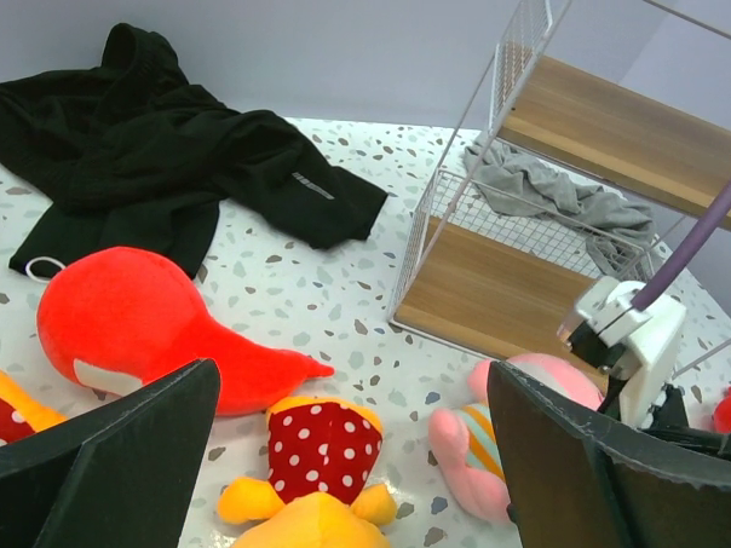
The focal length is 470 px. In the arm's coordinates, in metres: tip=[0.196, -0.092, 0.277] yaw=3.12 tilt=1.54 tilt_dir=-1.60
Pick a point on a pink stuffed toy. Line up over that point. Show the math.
Pink stuffed toy: pixel (462, 442)
Spot straight below the gripper: (274, 529)
Gap right in the image ≈ 0.141 m
Gap up in the image ≈ 0.075 m
Image right, in the arm's axes = (cos(yaw), sin(yaw)) = (cos(3.12), sin(3.12)) = (-1.000, 0.022)
Image up, in the arm's axes = (-sin(yaw), cos(yaw)) = (-0.022, -1.000)
Move = gap right * image right + gap up * image up = 0.141 * (-1.000, 0.022) + 0.075 * (-0.022, -1.000) = (-0.143, -0.072) m
Target = tip + move = (0.196, -0.092) + (-0.143, -0.072) = (0.053, -0.164) m
Length of the move = sqrt((-0.143)^2 + (-0.072)^2) = 0.160 m
Lined up before the move (within 0.02 m)? 0.160 >= 0.02, so no
